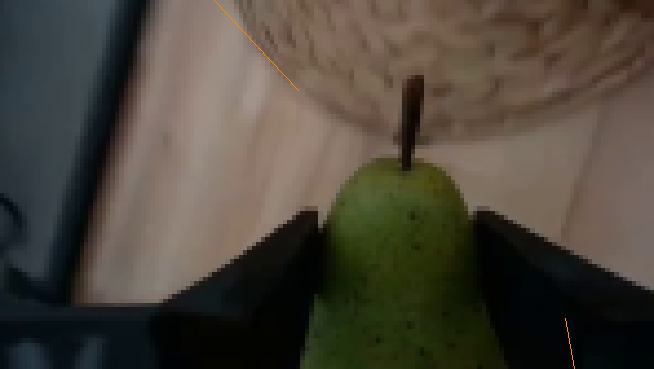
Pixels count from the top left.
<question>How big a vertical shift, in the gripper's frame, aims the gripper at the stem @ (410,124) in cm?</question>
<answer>up: 2.9 centimetres</answer>
